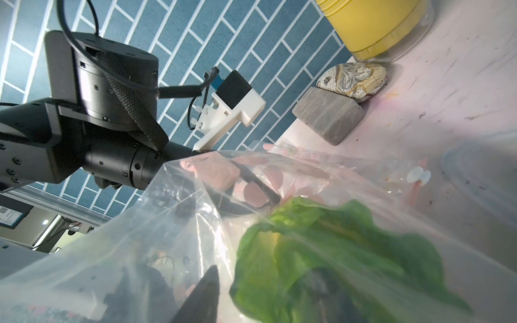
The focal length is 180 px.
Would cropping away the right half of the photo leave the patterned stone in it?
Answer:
no
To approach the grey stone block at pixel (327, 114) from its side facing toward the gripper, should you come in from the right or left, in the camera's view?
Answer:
left
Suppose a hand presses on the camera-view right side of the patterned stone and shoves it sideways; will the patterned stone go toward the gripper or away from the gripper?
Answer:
toward the gripper
